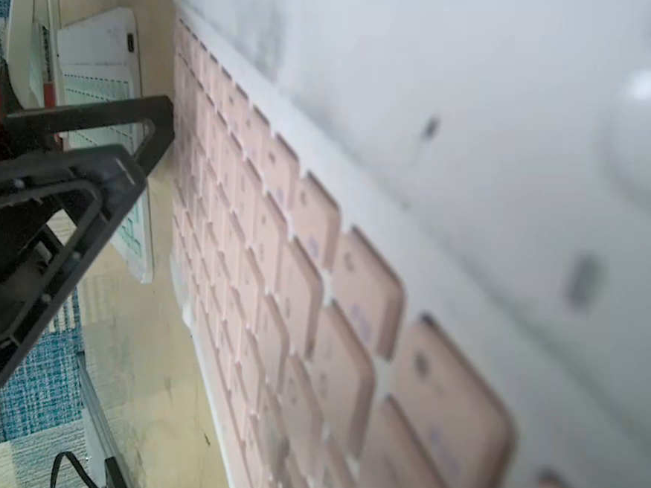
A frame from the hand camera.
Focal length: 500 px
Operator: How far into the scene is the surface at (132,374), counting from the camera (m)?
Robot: Depth: 0.396 m.
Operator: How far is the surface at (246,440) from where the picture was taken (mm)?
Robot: Close to 164 mm.
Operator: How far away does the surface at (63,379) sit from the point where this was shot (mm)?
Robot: 719 mm from the camera.
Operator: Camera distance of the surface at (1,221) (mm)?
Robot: 162 mm.
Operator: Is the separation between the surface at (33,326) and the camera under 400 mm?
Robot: Yes.
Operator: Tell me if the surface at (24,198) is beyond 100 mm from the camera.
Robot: Yes.
